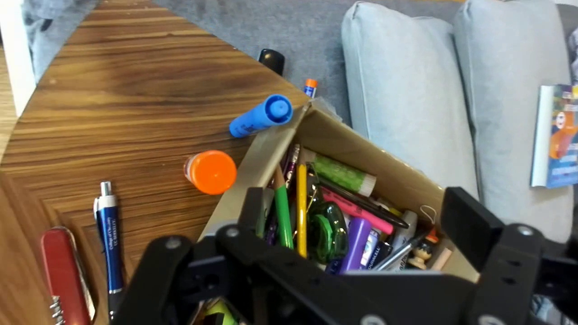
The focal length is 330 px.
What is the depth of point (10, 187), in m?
0.249
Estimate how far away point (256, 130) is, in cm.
24.0
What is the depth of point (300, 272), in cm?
8.8
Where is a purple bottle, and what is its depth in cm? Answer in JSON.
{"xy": [356, 241], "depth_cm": 27.1}
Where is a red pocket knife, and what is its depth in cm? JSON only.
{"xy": [65, 275], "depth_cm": 25.1}
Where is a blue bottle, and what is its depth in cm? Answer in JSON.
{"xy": [260, 118], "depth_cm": 20.9}
